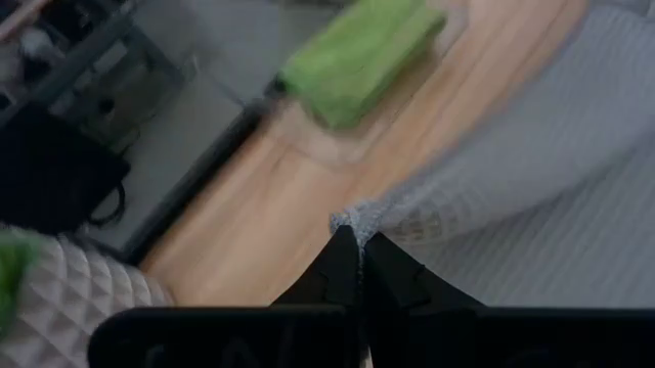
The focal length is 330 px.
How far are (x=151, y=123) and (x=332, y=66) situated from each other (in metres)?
2.47

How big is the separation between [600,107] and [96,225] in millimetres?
2344

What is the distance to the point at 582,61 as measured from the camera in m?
0.27

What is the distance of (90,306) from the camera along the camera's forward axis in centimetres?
21.9

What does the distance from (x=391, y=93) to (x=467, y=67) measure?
7.6 cm

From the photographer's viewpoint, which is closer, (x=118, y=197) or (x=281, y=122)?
(x=281, y=122)

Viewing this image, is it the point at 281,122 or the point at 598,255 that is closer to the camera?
the point at 598,255

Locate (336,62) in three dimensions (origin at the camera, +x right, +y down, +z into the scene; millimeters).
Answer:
(6, -128, 337)

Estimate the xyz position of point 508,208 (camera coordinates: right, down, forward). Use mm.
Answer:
(121, 13, 223)

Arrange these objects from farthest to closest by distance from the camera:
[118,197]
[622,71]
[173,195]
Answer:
1. [118,197]
2. [173,195]
3. [622,71]

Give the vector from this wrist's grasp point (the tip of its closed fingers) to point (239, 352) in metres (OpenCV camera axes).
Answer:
(-0.020, -0.002, -0.074)

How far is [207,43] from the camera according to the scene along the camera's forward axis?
9.139 ft

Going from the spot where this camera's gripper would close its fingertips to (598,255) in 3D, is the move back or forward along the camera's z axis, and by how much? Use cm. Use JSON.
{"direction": "forward", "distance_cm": 8.5}

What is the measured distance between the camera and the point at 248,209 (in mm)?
335

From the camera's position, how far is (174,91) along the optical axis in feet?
8.33

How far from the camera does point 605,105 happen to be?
23.9 centimetres

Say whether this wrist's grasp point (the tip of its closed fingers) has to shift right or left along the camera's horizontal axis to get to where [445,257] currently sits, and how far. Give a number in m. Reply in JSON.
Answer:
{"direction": "right", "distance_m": 0.068}

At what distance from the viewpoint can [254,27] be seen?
2624mm

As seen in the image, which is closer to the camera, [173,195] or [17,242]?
[17,242]

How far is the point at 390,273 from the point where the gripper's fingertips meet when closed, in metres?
0.04

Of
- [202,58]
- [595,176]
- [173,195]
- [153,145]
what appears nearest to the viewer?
[595,176]

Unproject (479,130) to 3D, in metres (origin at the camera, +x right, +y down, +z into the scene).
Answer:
(0.125, -0.048, 0.276)

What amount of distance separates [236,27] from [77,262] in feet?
9.63

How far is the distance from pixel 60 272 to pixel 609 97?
15.79 inches

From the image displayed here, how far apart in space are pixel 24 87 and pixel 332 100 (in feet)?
10.44

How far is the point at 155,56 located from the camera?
2.66 m

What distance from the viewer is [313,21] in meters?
2.32
